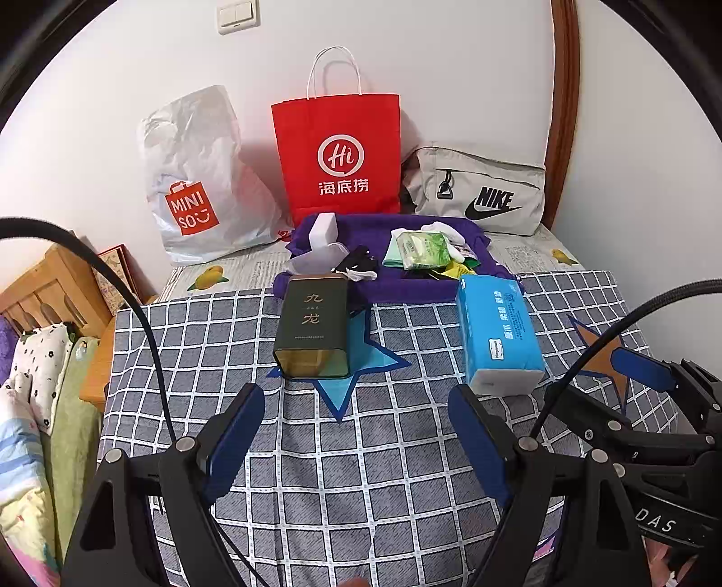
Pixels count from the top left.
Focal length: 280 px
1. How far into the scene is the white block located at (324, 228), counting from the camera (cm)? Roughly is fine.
45 centimeters
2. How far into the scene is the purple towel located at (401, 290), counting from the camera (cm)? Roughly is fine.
38 centimeters
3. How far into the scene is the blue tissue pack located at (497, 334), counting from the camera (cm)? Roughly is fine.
28 centimeters
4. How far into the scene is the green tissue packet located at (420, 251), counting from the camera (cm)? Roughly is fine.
39 centimeters
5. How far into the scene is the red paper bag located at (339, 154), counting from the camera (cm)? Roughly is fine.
45 centimeters
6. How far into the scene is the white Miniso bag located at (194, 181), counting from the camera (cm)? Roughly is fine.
36 centimeters
